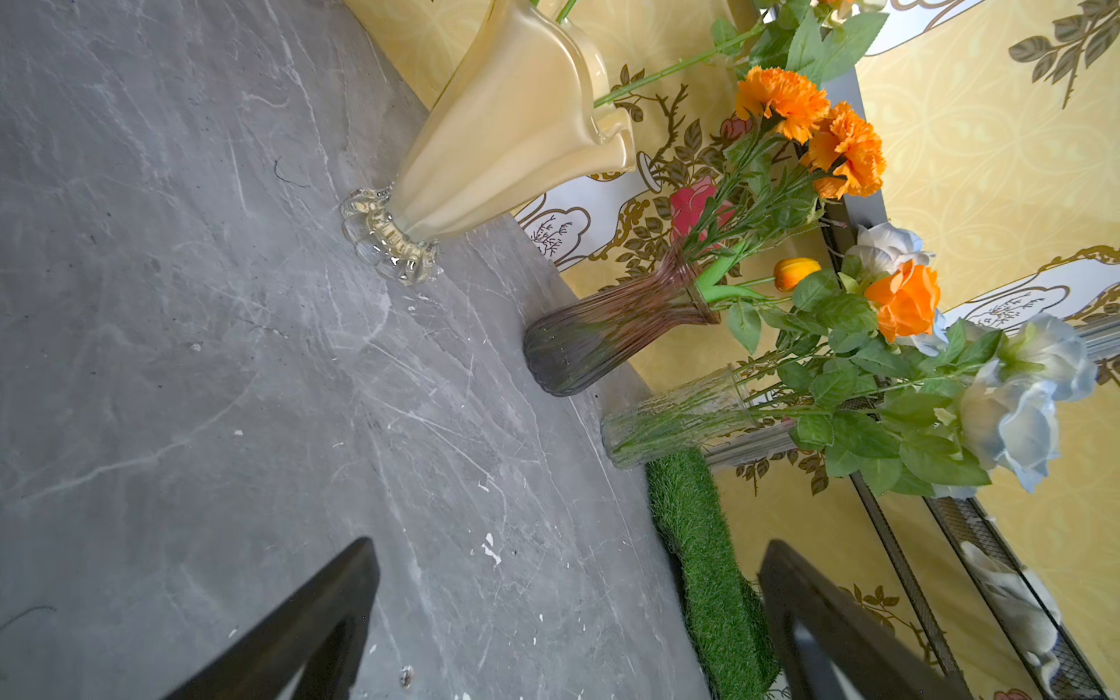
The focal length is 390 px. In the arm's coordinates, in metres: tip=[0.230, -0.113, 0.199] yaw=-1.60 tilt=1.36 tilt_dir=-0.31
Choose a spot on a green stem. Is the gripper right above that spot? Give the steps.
Green stem: pixel (752, 32)
Where the gripper would land: (228, 644)
Error right in the image ≈ 0.084 m
Error up in the image ≈ 0.400 m
Image right, in the arm's axes = (cos(yaw), sin(yaw)) = (cos(-1.60), sin(-1.60)) = (-0.029, -1.000)
Image up, in the arm's axes = (-sin(yaw), cos(yaw)) = (1.000, -0.029)
Move = error right · image right + error up · image up = 0.084 · (-0.029, -1.000) + 0.400 · (1.000, -0.029) = (0.398, -0.096) m
Goal = tip + move = (0.230, -0.113) + (0.398, -0.096) = (0.628, -0.209) m
Length of the move = √(0.398² + (-0.096)²) = 0.409 m
Lined up (within 0.02 m)? 0.409 ≥ 0.02, so no
